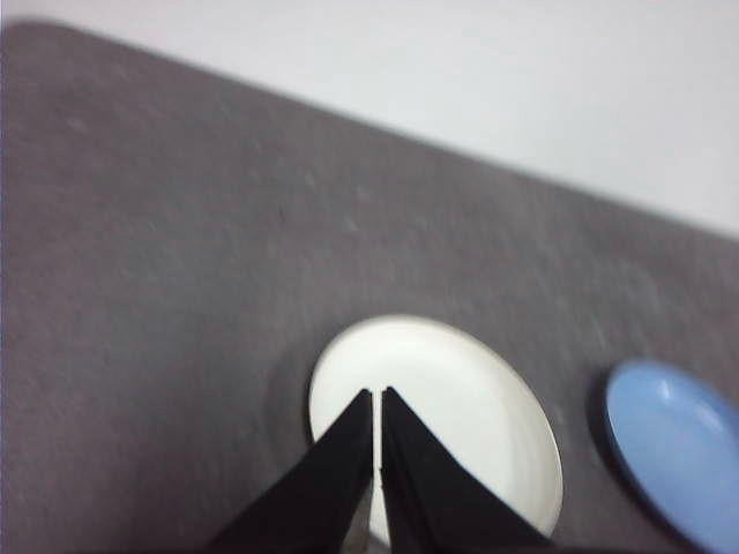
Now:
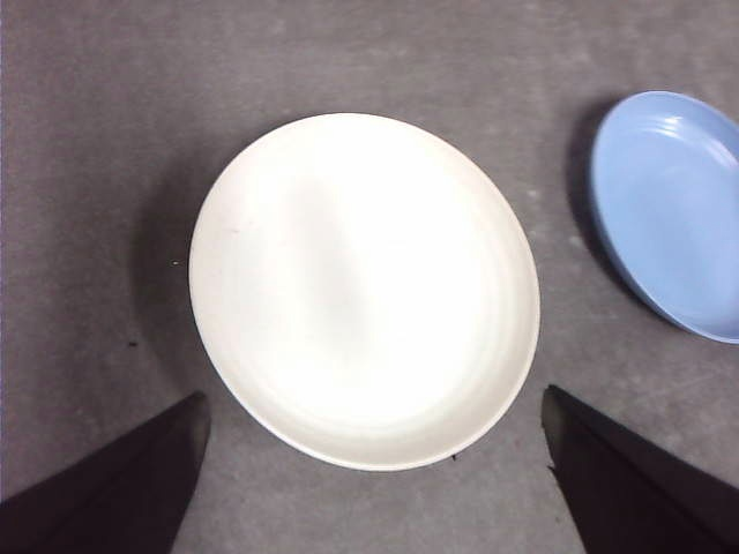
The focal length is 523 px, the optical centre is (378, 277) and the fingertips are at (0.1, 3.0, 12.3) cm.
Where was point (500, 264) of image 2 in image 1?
[532, 453]
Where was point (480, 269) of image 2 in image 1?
[516, 453]
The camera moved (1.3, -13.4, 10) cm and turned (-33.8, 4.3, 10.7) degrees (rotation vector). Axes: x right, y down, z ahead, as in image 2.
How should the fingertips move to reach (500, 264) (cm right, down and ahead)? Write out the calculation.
In image 1: (532, 453)
Lens distortion: small
Without the rotation = (532, 453) rotated by (33.8, -4.3, -10.7) degrees = (489, 108)
Shift in y = 108 - 264 = -156 px
Pixels from centre = 108 - 277 = -169 px
Depth = (focal length * move down - pixels from centre * move ahead) / shift = (523 * (-13.4) - (-169) * 10) / (-156) = (-7008.2 - (-1690)) / (-156) = -5318.2 / (-156) = 34.1 cm
Right of the camera = (x - centre x) * depth / focal length = (500 - 378) * 34.1 / 523 = 8.0 cm
Down from the camera = (y - centre y) * depth / focal length = (264 - 277) * 34.1 / 523 = -0.8 cm
Offset = (right, down, depth) - fingertips = (8.0, -0.8, 34.1) - (0.1, 3.0, 12.3) = (7.9, -3.8, 21.8) cm
Would the fingertips close on that exact spot? no
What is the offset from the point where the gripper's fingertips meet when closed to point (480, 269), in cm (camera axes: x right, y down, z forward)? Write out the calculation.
In image 1: (516, 453)
Lens distortion: small
Without the rotation = (516, 453) rotated by (33.8, -4.3, -10.7) degrees = (474, 111)
Shift in y = 111 - 269 = -158 px
Pixels from centre = 111 - 277 = -166 px
Depth = (focal length * move down - pixels from centre * move ahead) / shift = (523 * (-13.4) - (-166) * 10) / (-158) = (-7008.2 - (-1660)) / (-158) = -5348.2 / (-158) = 33.8 cm
Right of the camera = (x - centre x) * depth / focal length = (480 - 378) * 33.8 / 523 = 6.6 cm
Down from the camera = (y - centre y) * depth / focal length = (269 - 277) * 33.8 / 523 = -0.5 cm
Offset = (right, down, depth) - fingertips = (6.6, -0.5, 33.8) - (0.1, 3.0, 12.3) = (6.5, -3.5, 21.5) cm
Would the fingertips close on that exact spot? no
